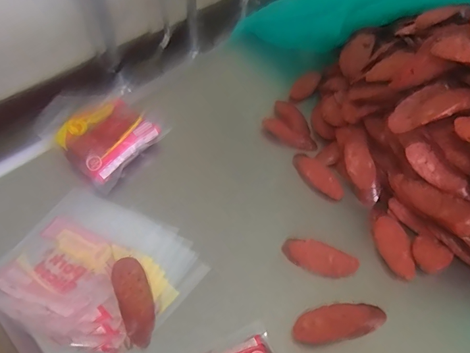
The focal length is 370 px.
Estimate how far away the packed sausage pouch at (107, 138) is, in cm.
55.3
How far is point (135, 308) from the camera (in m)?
0.423
